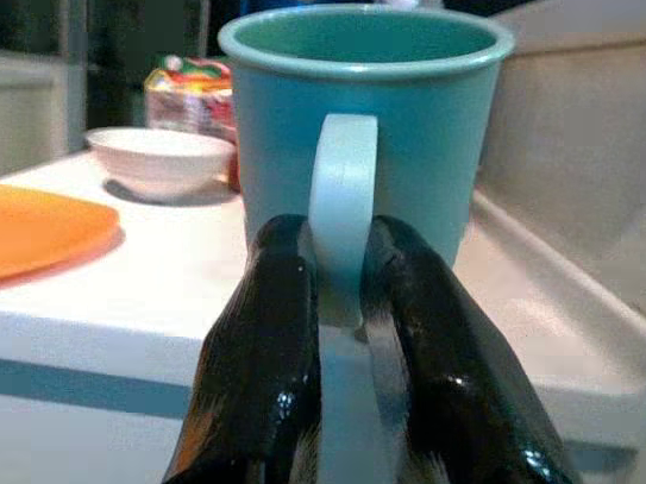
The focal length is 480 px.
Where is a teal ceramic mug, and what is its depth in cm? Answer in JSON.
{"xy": [362, 101], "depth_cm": 10.9}
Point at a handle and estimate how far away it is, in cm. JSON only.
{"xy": [340, 209], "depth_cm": 8.9}
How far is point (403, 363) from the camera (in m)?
0.062
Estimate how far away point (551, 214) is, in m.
0.408
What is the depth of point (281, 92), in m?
0.116
